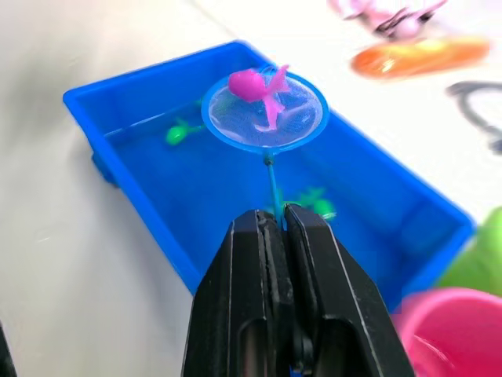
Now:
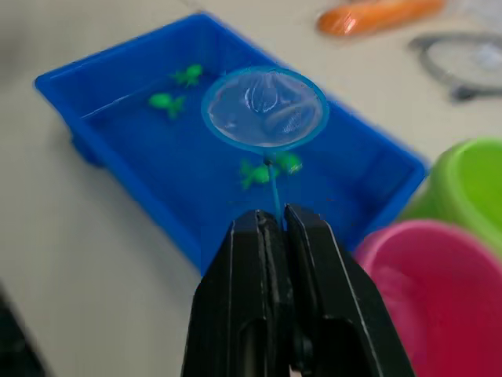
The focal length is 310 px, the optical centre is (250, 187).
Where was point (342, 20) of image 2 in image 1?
[380, 59]
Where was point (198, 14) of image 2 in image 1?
[235, 42]
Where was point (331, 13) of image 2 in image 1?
[369, 52]
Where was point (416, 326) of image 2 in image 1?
out of view
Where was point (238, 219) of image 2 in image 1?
on the gripper
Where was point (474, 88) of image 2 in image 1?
out of view
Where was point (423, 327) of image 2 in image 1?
out of view
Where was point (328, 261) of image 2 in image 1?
on the gripper
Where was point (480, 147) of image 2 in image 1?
out of view
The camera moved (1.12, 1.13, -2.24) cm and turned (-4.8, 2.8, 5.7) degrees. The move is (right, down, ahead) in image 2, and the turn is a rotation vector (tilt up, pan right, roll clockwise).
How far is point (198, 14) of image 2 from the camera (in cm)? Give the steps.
Match in image 1: (235, 42)
Lens distortion: small
Without the rotation = (235, 42) rotated by (4.8, -2.8, -5.7) degrees = (202, 11)
Parallax in x = 202 - 198 = 4 px, too small to triangulate
Estimated depth ≈ 33.7 cm
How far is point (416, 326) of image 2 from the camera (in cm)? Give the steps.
Match in image 1: out of view, so can't triangulate
Estimated depth ≈ 22.3 cm
